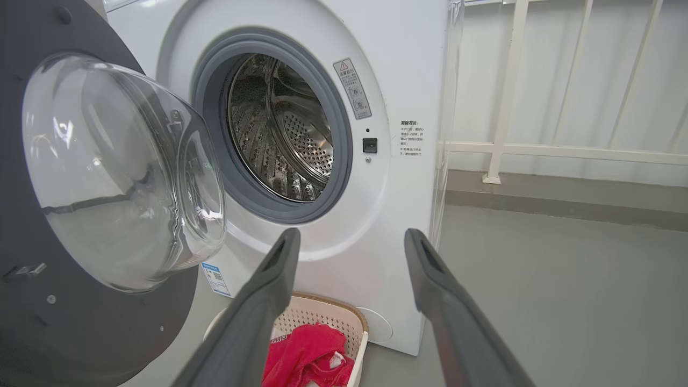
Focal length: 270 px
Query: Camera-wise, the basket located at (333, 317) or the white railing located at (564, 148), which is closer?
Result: The basket sits closer.
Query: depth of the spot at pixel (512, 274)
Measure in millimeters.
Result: 800 millimeters from the camera.
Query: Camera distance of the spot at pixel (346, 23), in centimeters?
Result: Its depth is about 32.2 centimeters.
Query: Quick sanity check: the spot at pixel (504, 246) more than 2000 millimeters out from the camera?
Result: no
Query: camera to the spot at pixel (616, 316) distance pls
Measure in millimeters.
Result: Its depth is about 631 millimeters.
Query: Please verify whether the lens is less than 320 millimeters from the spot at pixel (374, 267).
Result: no
